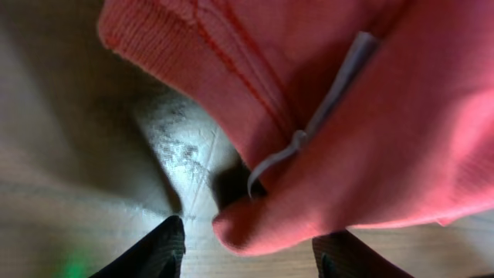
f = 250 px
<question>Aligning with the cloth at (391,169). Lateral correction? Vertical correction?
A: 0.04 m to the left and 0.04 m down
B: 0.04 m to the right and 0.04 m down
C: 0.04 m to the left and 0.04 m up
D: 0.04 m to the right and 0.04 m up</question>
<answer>D</answer>
